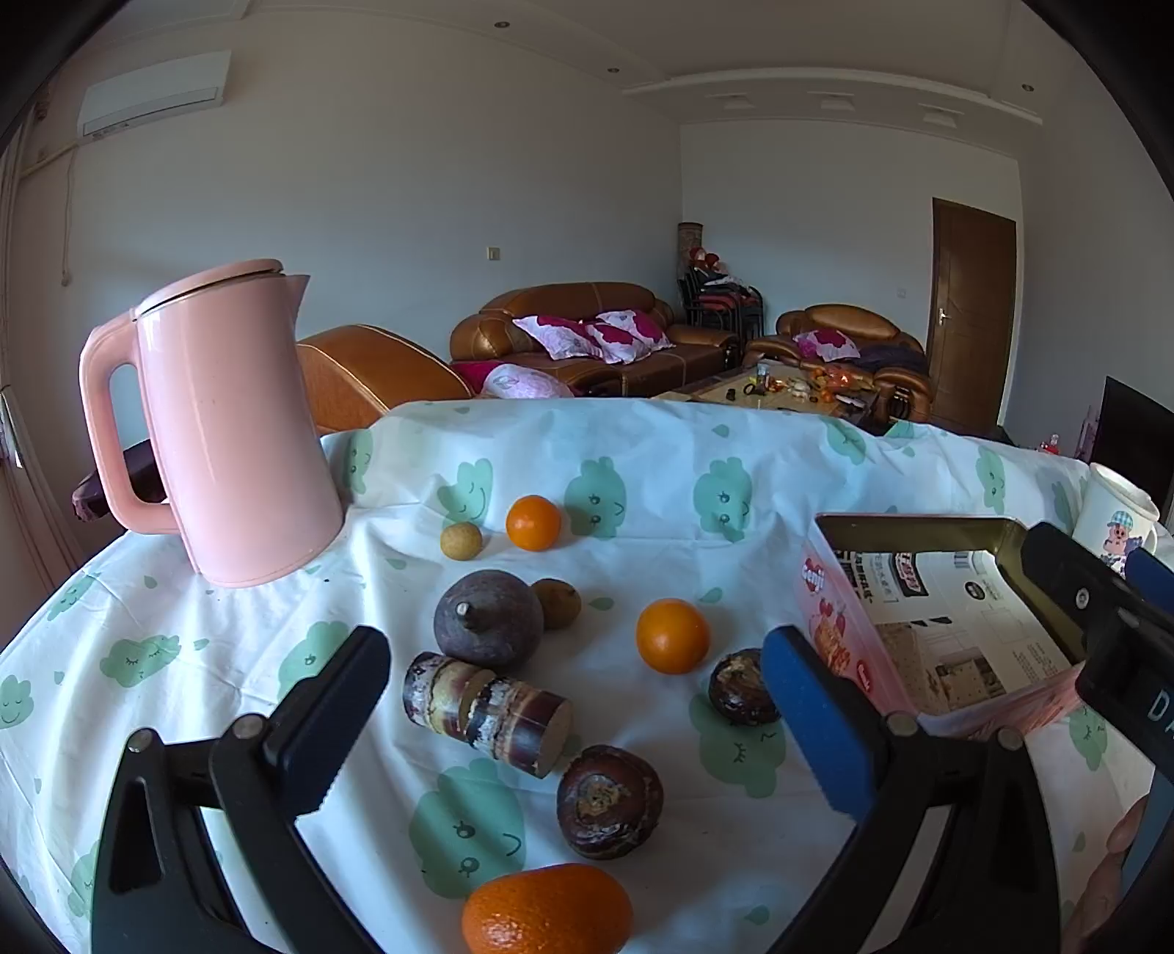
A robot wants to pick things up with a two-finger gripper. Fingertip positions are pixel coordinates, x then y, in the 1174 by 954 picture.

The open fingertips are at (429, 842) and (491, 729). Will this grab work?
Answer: No

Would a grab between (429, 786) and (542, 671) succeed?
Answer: Yes

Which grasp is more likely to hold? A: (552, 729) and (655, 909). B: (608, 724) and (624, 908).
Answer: B

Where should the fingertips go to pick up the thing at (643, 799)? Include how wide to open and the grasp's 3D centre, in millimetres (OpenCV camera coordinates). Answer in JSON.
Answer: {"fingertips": [[603, 741], [611, 887]], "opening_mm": 63, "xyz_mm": [12, 110, 132]}

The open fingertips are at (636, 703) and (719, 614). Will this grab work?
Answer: Yes

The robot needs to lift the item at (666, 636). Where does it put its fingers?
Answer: [[608, 688], [710, 607]]

